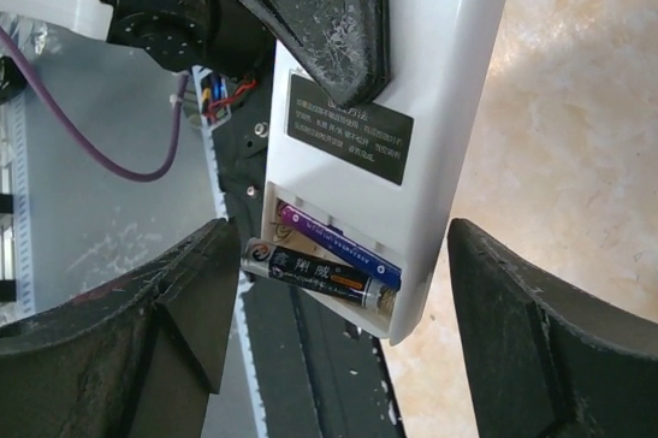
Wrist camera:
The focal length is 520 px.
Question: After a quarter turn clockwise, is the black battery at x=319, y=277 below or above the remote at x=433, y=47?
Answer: above

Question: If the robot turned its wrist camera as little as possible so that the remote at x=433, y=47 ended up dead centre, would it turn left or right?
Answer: right

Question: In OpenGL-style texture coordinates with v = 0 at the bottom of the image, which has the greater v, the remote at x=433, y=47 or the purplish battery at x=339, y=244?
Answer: the remote

